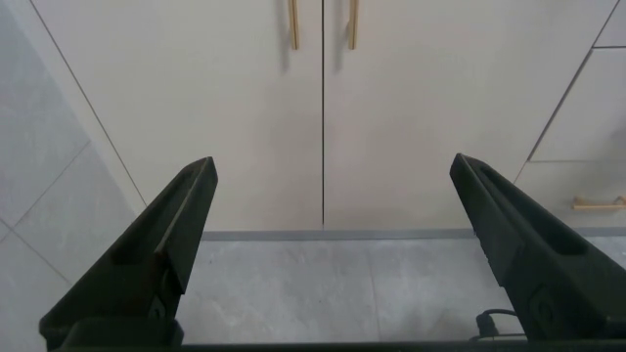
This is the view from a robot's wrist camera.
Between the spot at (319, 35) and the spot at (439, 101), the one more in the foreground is the spot at (319, 35).
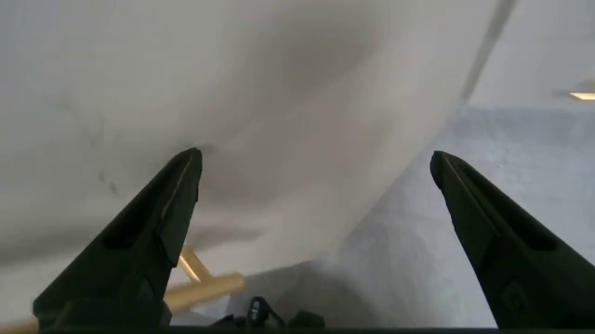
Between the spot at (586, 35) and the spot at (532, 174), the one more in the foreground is the spot at (586, 35).
